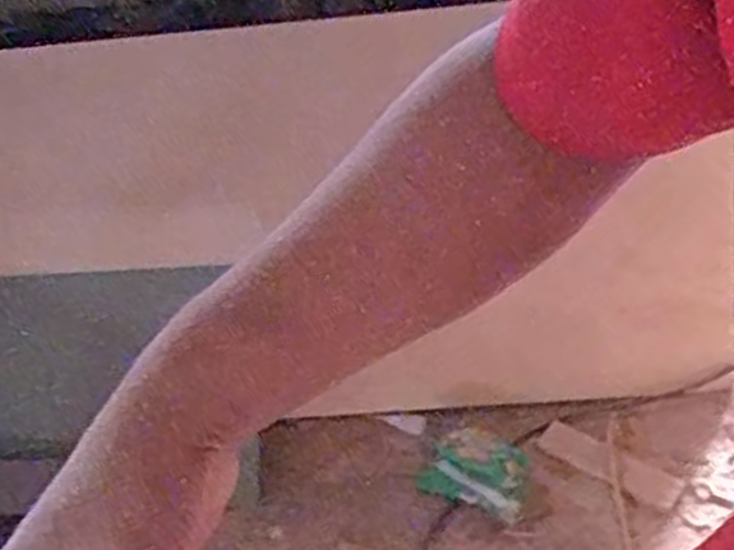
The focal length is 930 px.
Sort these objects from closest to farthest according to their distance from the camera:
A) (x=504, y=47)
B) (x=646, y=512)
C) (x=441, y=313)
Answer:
(x=504, y=47) → (x=441, y=313) → (x=646, y=512)

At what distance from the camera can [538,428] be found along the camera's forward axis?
1.443 m

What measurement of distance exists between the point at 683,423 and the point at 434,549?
427mm

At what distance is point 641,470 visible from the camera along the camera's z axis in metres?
1.390

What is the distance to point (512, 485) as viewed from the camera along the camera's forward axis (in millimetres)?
1380

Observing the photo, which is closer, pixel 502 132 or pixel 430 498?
pixel 502 132

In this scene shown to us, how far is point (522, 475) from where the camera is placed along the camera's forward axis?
1386 mm

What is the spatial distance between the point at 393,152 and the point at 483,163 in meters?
0.038

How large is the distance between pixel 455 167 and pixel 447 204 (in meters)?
0.017

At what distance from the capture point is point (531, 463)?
140.0 centimetres

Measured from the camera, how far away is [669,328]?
57.52 inches

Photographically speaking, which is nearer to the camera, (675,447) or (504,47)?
(504,47)

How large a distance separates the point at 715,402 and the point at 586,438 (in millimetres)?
205

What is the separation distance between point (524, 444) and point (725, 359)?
1.183ft

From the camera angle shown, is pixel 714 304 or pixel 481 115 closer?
pixel 481 115

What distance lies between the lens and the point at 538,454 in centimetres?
141.0

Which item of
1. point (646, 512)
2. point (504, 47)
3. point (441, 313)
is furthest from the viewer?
point (646, 512)

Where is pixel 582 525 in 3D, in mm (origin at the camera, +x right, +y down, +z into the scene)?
(314, 364, 1358)

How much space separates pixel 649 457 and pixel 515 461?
0.658 feet

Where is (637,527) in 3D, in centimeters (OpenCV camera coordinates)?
(39.0, 36.4, 134.7)

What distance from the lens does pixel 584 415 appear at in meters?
1.452

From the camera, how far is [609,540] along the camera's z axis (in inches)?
52.67

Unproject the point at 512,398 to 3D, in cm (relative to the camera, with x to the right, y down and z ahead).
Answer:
(22.5, 19.1, 144.3)
